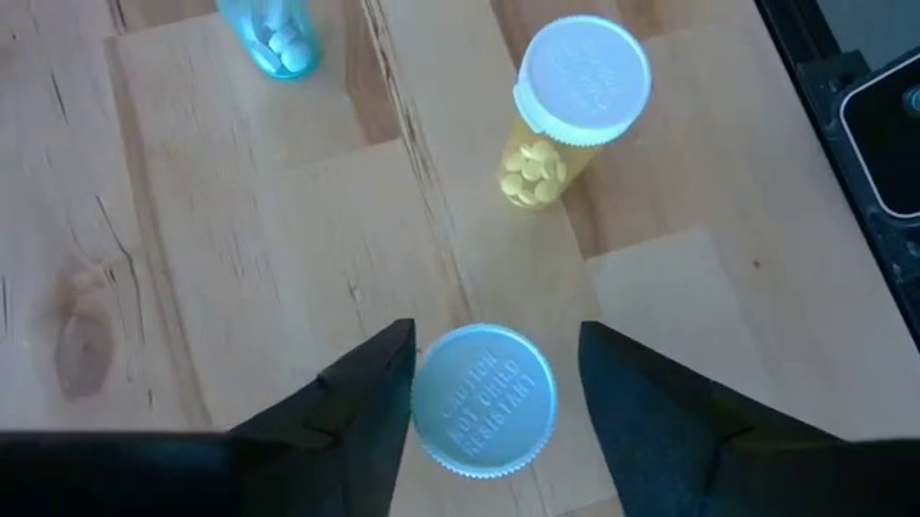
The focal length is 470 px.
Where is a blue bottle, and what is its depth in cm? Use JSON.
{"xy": [483, 401], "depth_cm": 8.4}
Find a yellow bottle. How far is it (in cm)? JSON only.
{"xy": [561, 122], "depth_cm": 9.3}
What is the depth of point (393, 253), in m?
0.149
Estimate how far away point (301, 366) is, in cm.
14.2
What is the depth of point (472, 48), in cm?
16.3
